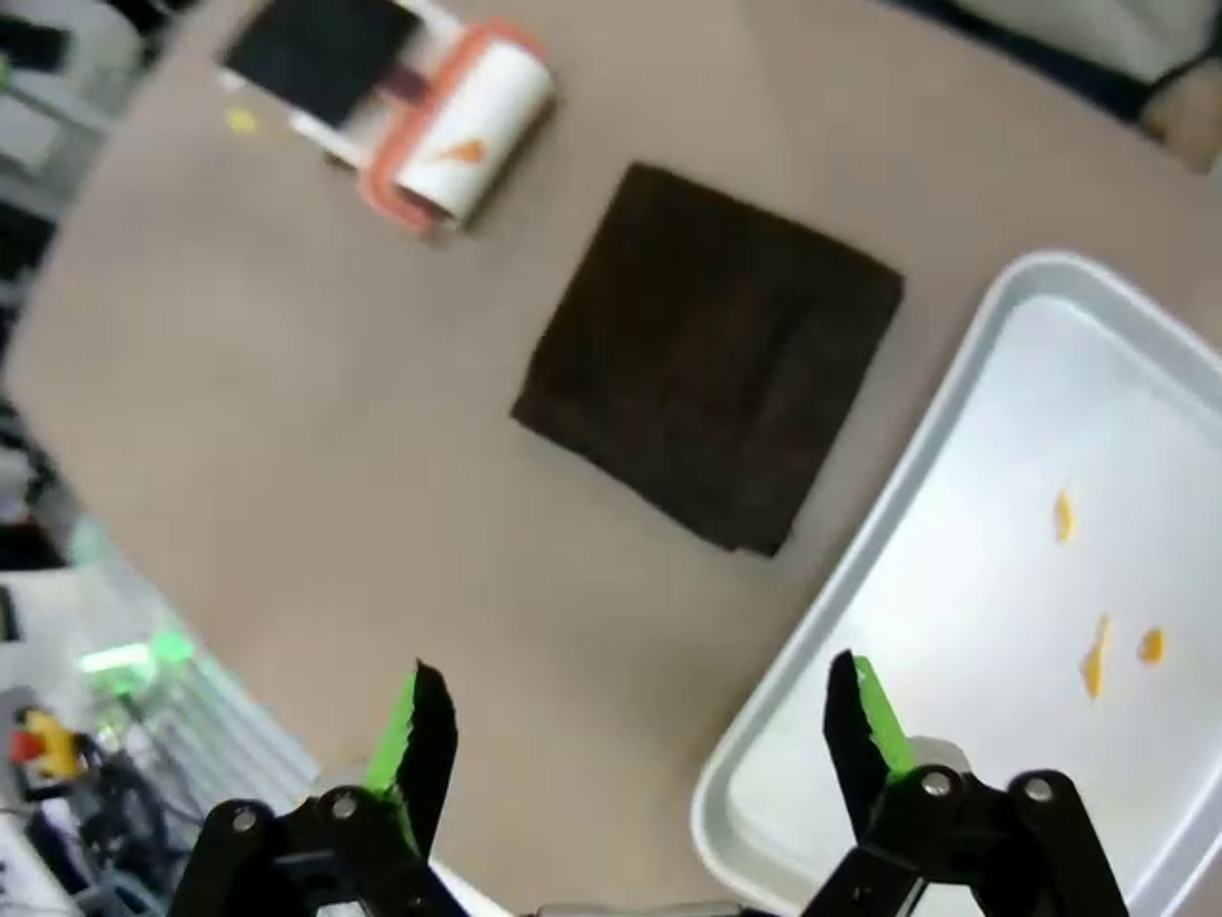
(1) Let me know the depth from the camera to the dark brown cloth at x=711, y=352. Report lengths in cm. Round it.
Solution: 34 centimeters
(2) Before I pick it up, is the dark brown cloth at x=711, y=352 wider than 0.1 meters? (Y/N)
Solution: Y
